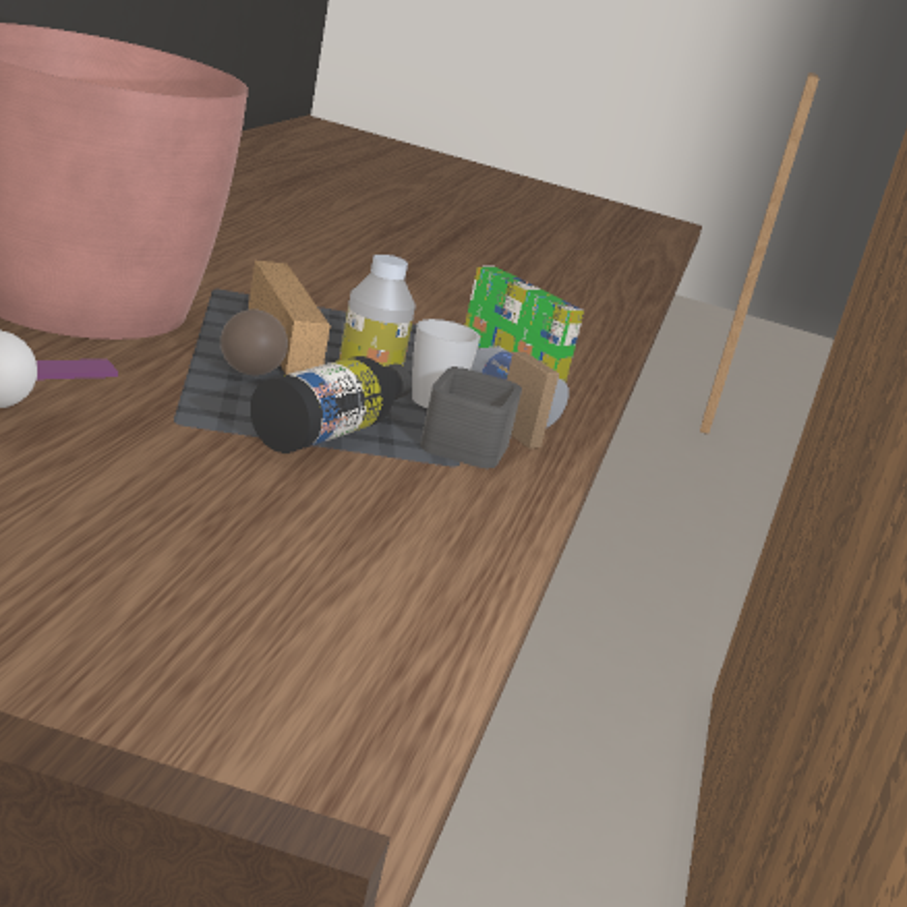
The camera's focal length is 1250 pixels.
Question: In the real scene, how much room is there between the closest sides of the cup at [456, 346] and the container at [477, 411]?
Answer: 2.0 centimetres

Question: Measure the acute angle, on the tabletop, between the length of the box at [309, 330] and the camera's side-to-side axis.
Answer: 71 deg

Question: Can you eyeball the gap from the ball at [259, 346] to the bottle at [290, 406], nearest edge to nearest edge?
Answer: 6.2 centimetres

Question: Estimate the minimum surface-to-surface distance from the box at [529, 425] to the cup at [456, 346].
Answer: 3.5 centimetres

